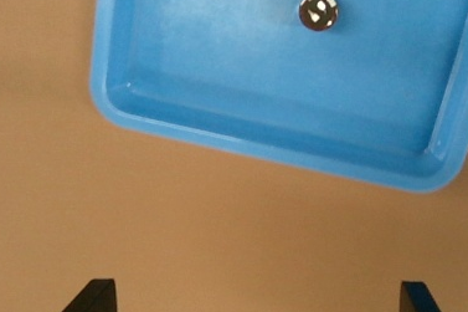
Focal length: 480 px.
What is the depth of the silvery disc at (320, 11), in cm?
37.2
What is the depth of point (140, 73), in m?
0.443
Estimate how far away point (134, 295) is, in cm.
51.4
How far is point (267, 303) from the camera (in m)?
0.506
